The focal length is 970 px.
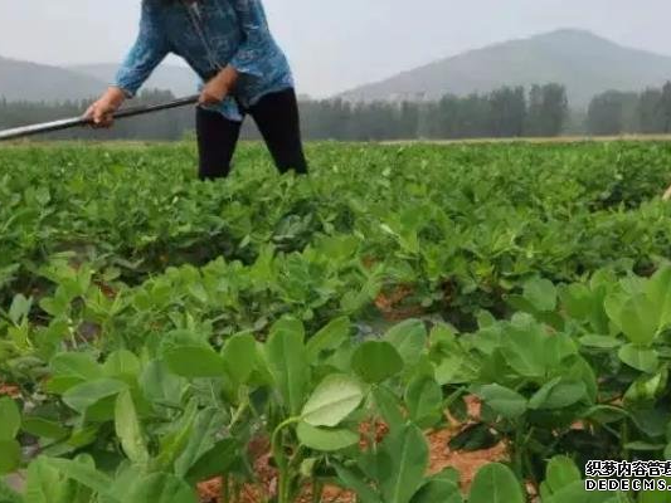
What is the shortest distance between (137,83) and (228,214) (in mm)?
1163

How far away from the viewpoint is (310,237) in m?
3.69

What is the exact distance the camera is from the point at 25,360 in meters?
1.53

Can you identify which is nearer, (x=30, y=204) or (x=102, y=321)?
(x=102, y=321)

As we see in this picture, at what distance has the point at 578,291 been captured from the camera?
1538mm

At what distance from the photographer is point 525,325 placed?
1.30 metres

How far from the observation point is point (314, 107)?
139 feet

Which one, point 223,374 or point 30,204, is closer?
point 223,374

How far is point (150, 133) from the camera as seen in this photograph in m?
38.8

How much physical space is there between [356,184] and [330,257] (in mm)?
2350

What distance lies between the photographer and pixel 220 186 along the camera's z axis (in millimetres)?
3995

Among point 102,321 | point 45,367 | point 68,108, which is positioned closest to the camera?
point 45,367

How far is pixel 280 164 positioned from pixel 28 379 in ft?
10.9

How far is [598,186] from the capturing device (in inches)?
261

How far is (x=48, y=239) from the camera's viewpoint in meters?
3.25

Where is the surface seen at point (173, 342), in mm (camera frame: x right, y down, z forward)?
(-208, 117, 1252)

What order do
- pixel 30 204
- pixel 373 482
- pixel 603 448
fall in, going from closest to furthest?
pixel 373 482, pixel 603 448, pixel 30 204

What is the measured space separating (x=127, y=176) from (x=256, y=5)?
1.45m

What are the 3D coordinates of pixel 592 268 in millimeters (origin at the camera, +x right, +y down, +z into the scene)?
(780, 52, 2950)

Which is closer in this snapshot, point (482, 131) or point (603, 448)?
point (603, 448)

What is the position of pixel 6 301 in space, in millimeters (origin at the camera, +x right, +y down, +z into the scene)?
(-1008, 153, 2996)

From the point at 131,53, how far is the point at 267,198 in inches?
43.7

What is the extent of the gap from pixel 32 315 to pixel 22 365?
5.09 feet
